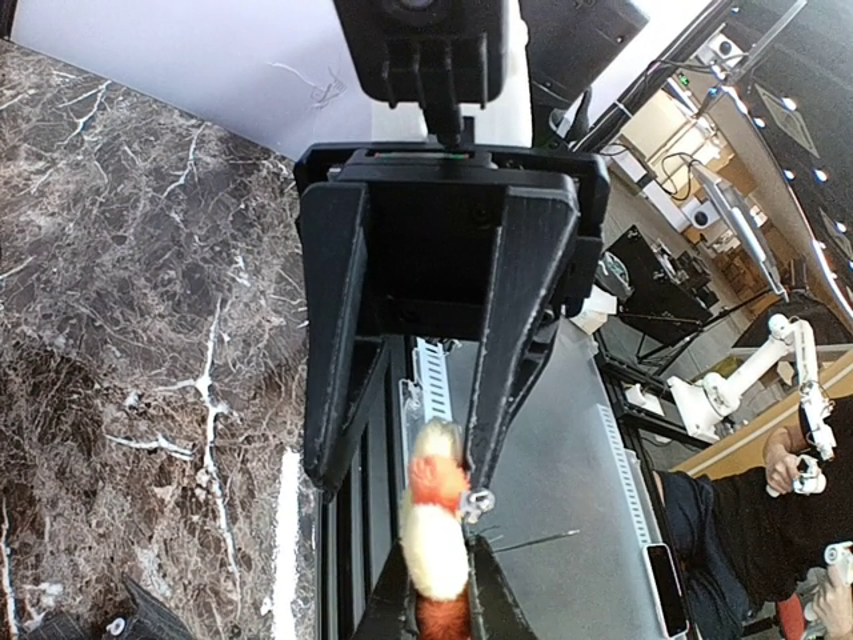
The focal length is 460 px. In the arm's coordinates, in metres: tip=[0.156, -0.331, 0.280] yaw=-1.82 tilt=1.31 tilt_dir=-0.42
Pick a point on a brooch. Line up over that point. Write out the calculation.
Brooch: pixel (476, 506)
Going straight down, the gripper lands at: (220, 637)
Offset right in the image: about -0.003 m
Offset up in the image: about 0.004 m
Image right, in the arm's axes = (cos(yaw), sin(yaw)) = (cos(-1.82), sin(-1.82)) = (-0.247, -0.969)
Image up, in the arm's axes = (-sin(yaw), cos(yaw)) = (0.969, -0.247)
Move = offset right * image right + offset up * image up = -0.003 * (-0.247, -0.969) + 0.004 * (0.969, -0.247) = (0.005, 0.002) m
New position = tip + move = (0.156, -0.331) + (0.005, 0.002) = (0.161, -0.329) m
Distance to move = sqrt(0.005^2 + 0.002^2) = 0.005 m
Already lined up (within 0.02 m)? 0.005 < 0.02, so yes
